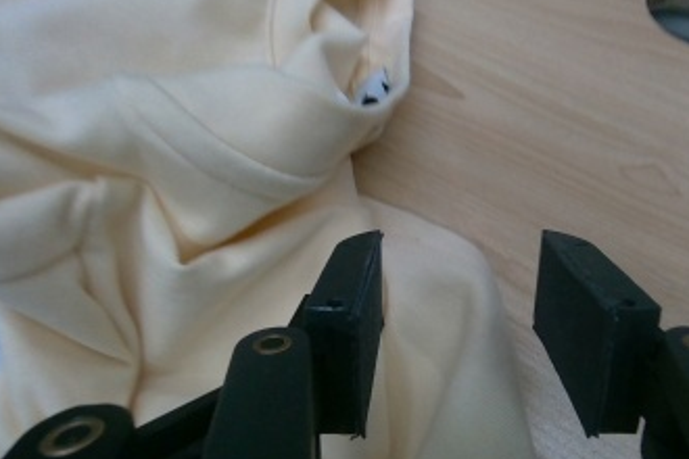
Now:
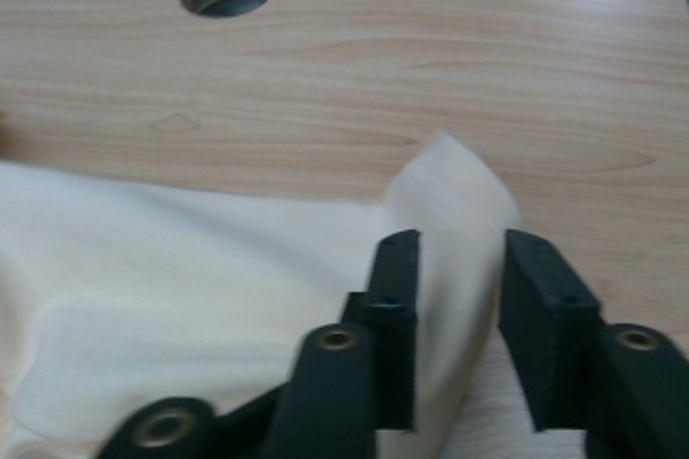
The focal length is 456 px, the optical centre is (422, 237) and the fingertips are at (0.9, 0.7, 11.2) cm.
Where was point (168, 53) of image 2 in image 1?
[636, 75]
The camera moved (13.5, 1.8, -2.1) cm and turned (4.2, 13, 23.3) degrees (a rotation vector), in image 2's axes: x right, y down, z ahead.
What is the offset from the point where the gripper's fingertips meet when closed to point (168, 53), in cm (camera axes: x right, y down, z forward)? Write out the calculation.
Match in image 1: (636, 75)
Lens distortion: small
Corrected for the turn = (636, 75) rotated by (-4.2, -13, -23.3) degrees = (453, 74)
Shift in x = 453 − 168 = 285 px
Pixels from centre = 453 − 422 = 31 px
Depth = (focal length × move right − pixels from centre × move ahead) / shift = (456 × 13.5 − 31 × (-2.1)) / 285 = (6156 − (-65.1)) / 285 = 6221.1 / 285 = 21.8 cm
Right of the camera ≈ -12.3 cm
Down from the camera ≈ -9.0 cm
From the fingertips = (right, down, depth) − fingertips = (-12.3, -9.0, 21.8) − (0.9, 0.7, 11.2) = (-13.2, -9.7, 10.6) cm
Between the fingers? no
